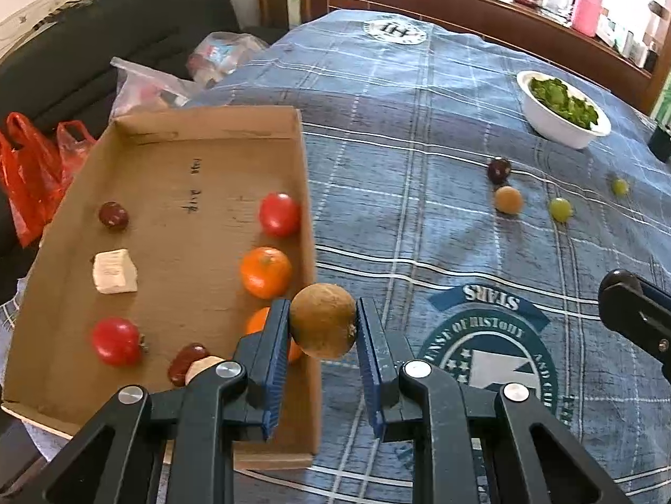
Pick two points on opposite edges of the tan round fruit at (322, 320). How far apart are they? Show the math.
Actual span: about 2.7 cm
Edge pixels: (322, 283), (322, 358)
Span in the image = 358 - 283 = 75 px
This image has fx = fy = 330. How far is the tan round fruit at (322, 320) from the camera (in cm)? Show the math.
Distance from the camera = focal length * actual span / span in the image = 330 * 2.7 / 75 = 11.9 cm
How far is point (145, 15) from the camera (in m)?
0.839
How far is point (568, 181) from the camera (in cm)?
30.6
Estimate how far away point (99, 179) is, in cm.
26.6
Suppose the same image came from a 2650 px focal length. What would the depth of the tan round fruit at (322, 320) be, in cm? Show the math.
Distance from the camera = focal length * actual span / span in the image = 2650 * 2.7 / 75 = 95.4 cm
